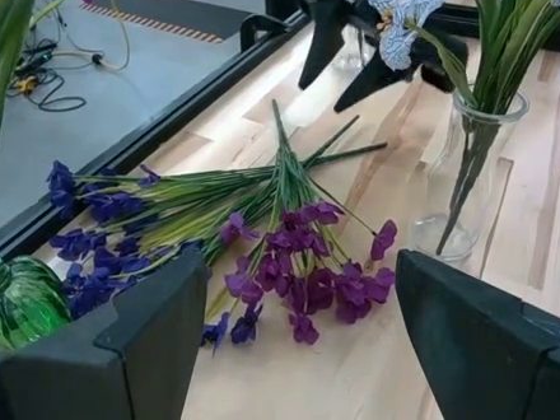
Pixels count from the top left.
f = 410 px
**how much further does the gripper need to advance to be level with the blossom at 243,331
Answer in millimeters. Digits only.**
153

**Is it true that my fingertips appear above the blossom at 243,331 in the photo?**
yes

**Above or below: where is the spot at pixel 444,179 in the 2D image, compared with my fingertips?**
above

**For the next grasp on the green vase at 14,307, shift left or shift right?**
left

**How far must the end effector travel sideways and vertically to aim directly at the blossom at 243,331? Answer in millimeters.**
27 left; 142 down

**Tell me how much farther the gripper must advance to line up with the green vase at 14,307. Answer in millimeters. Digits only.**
142

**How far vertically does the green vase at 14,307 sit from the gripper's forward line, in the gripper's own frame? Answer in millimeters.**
114 down

